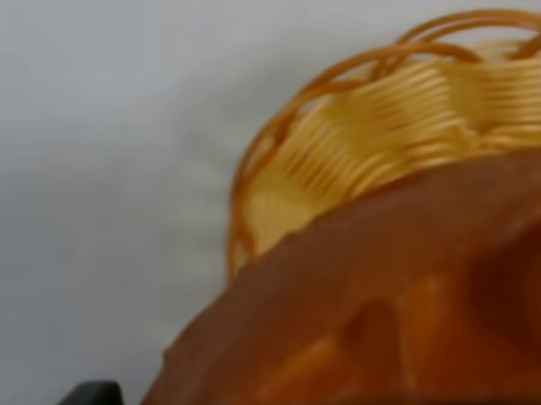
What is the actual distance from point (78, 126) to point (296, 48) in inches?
2.50

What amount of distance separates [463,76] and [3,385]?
0.143m

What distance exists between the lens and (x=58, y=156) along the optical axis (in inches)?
8.19

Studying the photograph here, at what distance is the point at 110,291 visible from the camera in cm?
20.5

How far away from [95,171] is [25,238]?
0.025 m

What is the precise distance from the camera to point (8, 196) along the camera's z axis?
207 mm

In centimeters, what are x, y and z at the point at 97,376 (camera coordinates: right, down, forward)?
(-4.6, 4.6, 20.3)

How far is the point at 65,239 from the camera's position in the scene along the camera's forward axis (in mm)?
206

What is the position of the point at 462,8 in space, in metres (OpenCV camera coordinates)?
(0.055, -0.056, 0.213)

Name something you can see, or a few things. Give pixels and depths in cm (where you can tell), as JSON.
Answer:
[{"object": "bakery", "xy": [414, 334]}, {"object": "basket", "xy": [390, 123], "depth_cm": 18.8}]

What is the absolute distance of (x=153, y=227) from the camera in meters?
0.206

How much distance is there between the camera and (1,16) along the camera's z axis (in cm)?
21.1

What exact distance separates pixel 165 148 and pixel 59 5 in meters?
0.049

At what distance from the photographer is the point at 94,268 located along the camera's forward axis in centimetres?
20.5

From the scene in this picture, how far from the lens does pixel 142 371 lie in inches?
7.99
